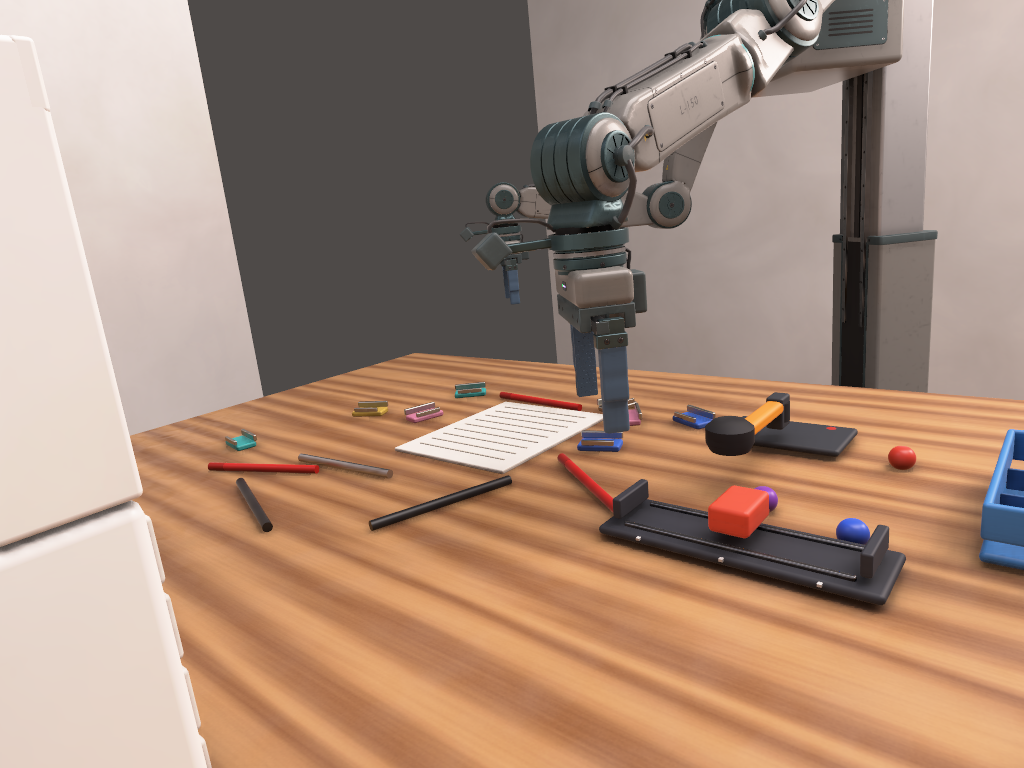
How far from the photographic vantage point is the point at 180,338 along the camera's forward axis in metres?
1.671

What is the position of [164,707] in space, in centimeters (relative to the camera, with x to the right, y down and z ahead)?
(-14.6, 13.6, 28.7)

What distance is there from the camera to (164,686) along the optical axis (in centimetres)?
28.6

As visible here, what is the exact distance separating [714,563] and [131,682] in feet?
1.309

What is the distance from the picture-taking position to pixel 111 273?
5.057 ft

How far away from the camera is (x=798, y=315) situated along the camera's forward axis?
2672 mm

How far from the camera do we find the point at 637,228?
301.8cm

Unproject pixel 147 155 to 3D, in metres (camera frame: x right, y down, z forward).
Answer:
(-0.843, -0.529, 1.579)

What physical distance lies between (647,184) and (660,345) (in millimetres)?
707

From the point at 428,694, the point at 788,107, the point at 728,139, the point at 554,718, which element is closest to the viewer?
the point at 554,718

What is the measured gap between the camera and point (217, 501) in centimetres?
75.3

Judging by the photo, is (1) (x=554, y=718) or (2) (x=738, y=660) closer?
(1) (x=554, y=718)

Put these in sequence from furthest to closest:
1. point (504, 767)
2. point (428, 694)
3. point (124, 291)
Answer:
point (124, 291) > point (428, 694) > point (504, 767)

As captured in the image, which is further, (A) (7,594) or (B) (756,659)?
(B) (756,659)

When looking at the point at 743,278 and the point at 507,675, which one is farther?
the point at 743,278

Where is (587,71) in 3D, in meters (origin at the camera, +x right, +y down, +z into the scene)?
(0.330, -1.366, 2.983)

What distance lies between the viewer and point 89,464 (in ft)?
0.844

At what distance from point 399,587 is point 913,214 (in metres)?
1.197

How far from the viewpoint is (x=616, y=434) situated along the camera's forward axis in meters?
0.800

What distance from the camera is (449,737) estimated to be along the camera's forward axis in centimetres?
37.6

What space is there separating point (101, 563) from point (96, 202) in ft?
5.021

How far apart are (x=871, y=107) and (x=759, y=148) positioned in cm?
146.0

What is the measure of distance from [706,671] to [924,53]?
124.3 centimetres
